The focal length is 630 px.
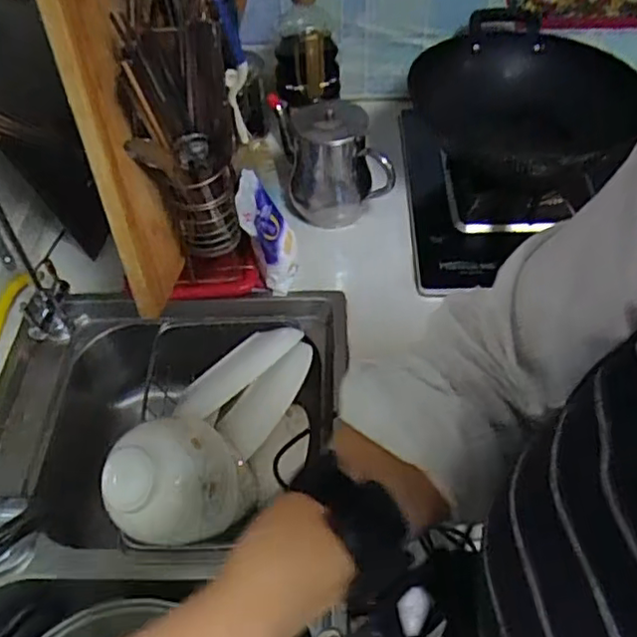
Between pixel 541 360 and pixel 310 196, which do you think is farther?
pixel 310 196

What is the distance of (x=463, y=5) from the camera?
1.058m

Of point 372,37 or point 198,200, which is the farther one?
point 372,37

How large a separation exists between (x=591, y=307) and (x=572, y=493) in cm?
8.8

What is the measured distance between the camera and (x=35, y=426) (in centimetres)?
79.4

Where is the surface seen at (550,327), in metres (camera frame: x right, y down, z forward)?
(0.116, 0.005, 0.317)

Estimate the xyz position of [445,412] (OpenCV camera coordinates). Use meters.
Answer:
(0.068, 0.050, 0.337)

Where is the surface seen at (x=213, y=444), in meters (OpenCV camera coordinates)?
(-0.108, 0.129, 0.649)

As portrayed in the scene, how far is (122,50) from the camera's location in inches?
21.38

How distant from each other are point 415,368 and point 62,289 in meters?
0.608

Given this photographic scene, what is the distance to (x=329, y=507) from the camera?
310 mm

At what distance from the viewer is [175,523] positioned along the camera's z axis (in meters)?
0.620

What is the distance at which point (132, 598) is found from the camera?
646mm

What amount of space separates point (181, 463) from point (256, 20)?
0.725 meters

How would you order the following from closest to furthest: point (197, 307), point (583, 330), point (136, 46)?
point (583, 330), point (136, 46), point (197, 307)

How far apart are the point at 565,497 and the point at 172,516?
17.92 inches

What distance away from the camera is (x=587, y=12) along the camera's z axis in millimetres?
1054

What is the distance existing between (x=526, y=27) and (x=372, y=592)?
98.2 cm

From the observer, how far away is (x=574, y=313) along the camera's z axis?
0.300m

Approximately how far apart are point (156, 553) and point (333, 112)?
1.895 ft

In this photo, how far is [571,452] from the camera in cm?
25.9

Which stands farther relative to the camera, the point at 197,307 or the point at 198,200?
the point at 197,307

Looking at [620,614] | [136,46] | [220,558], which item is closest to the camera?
[620,614]
